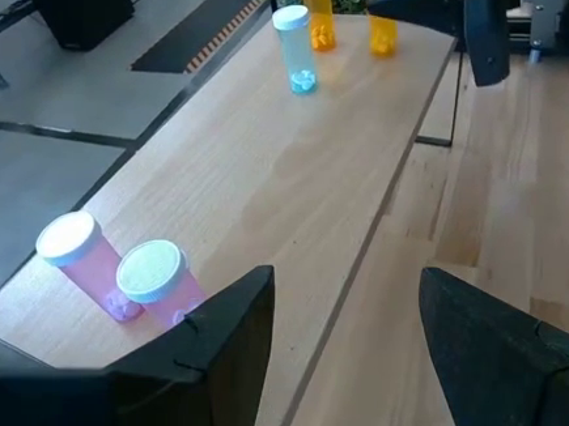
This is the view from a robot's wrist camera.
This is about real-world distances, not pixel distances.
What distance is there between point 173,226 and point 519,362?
about 23.5 cm
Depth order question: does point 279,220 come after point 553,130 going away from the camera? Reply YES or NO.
NO
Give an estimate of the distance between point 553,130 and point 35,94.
about 299.0 cm
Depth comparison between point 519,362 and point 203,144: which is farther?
point 203,144
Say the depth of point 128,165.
about 32.7 cm
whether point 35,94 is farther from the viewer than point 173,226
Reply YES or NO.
YES
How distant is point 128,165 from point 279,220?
about 14.0 cm
